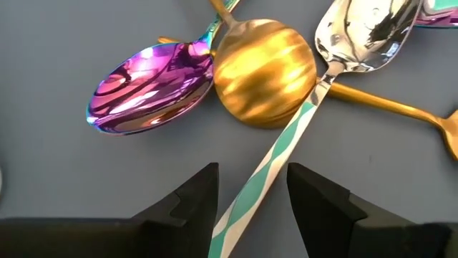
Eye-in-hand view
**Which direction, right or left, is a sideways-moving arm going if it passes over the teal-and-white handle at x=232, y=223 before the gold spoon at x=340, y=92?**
Right

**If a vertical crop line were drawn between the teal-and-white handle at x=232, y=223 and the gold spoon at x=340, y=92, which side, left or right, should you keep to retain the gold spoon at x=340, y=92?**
Right

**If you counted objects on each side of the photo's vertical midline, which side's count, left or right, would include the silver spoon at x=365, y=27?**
Right

